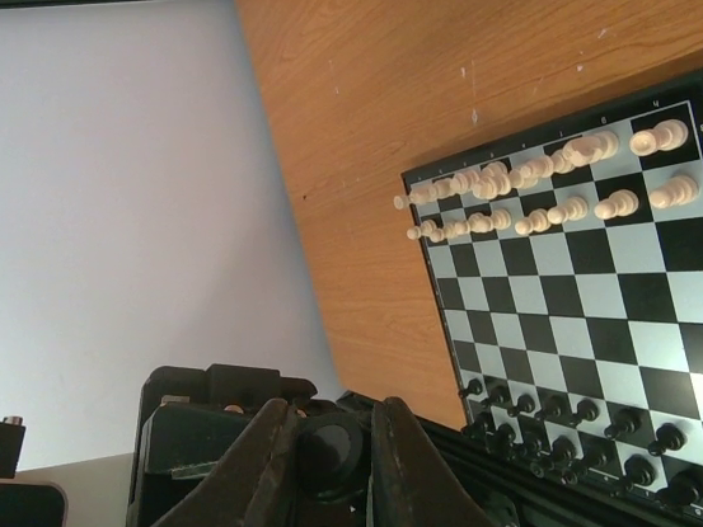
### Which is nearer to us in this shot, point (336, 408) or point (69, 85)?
point (336, 408)

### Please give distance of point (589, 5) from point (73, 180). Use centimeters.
67.0

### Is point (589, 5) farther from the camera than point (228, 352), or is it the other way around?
point (228, 352)

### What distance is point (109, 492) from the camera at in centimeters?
14.9

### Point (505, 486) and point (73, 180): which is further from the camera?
point (73, 180)

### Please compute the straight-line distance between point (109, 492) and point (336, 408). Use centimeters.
7.7

